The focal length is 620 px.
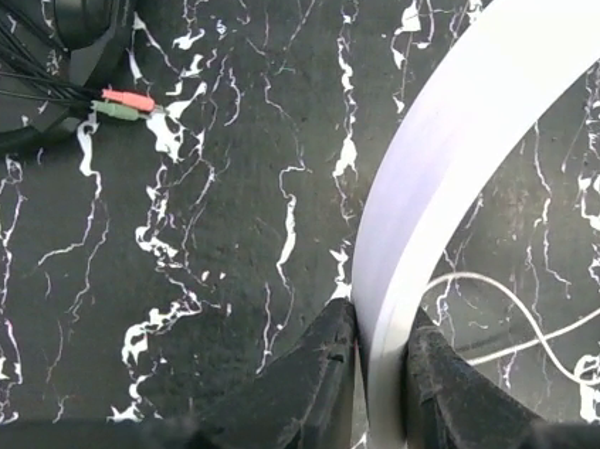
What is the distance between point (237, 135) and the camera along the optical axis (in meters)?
0.440

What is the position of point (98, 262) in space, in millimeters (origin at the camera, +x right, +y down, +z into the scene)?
(-135, 27, 442)

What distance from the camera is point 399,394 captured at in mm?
118

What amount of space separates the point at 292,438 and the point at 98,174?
40.4 cm

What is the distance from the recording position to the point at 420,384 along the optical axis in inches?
3.61

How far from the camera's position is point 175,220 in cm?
44.0

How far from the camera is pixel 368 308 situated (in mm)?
115

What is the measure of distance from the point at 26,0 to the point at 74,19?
91mm

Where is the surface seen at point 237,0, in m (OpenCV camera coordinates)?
(-0.042, -0.157, 0.445)

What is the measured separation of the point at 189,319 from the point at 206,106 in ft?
0.486

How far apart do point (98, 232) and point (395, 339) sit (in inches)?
14.42

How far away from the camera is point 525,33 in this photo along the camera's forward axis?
9.1 centimetres

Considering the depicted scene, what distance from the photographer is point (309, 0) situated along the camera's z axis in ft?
1.449

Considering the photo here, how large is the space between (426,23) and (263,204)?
0.175m

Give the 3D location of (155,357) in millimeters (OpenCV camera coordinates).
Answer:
(-97, 92, 437)

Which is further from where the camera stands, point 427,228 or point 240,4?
point 240,4

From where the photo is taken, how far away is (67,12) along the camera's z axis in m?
0.383

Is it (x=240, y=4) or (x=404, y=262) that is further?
(x=240, y=4)

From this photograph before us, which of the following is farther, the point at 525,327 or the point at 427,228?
the point at 525,327

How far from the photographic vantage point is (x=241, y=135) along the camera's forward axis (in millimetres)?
440

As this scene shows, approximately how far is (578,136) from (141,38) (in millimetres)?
318
